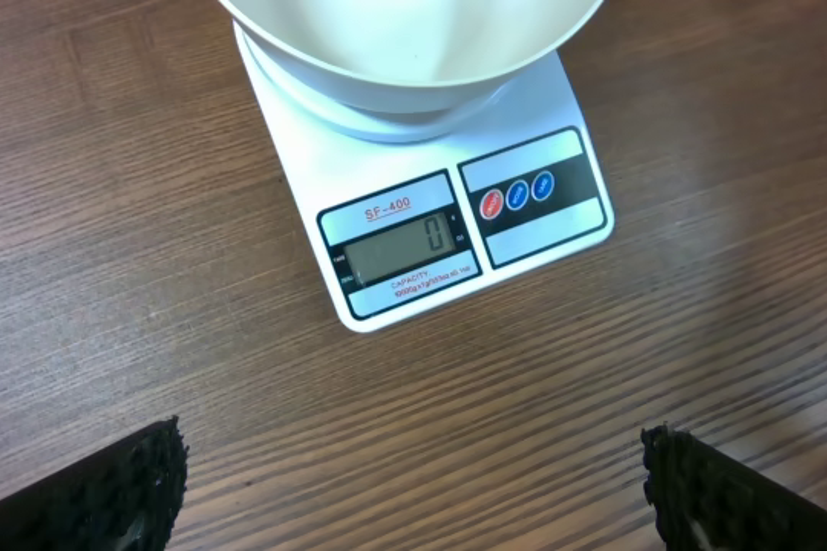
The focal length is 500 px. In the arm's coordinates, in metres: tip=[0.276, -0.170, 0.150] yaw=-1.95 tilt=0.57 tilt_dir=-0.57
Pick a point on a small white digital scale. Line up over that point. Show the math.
Small white digital scale: pixel (443, 228)
Spot straight below the gripper: (386, 374)
Offset right in the image ≈ 0.025 m
Offset up in the image ≈ 0.071 m
Image right, in the arm's axes = (cos(yaw), sin(yaw)) = (cos(-1.95), sin(-1.95)) = (-0.370, -0.929)
Image up, in the arm's axes = (-sin(yaw), cos(yaw)) = (0.929, -0.370)
Move = offset right × image right + offset up × image up = 0.025 × (-0.370, -0.929) + 0.071 × (0.929, -0.370) = (0.057, -0.049) m
Target = tip + move = (0.276, -0.170) + (0.057, -0.049) = (0.333, -0.219) m
Distance to move = √(0.057² + (-0.049)²) = 0.075 m
Lined up before moving (within 0.02 m)? 0.075 ≥ 0.02, so no
